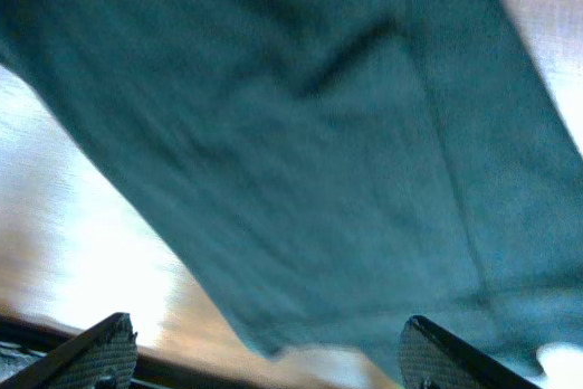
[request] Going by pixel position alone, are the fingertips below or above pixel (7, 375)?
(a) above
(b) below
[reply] a
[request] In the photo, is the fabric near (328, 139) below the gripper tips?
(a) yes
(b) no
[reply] b
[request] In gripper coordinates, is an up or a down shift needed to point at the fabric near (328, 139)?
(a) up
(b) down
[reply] a
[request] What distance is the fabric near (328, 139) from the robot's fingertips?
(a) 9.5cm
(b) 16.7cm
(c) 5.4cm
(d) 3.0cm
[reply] a
